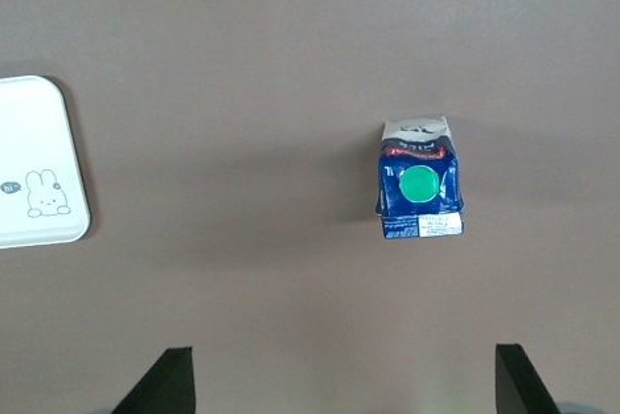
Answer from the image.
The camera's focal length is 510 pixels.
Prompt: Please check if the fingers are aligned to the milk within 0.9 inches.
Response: no

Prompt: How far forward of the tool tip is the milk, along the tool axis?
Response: 11.3 inches

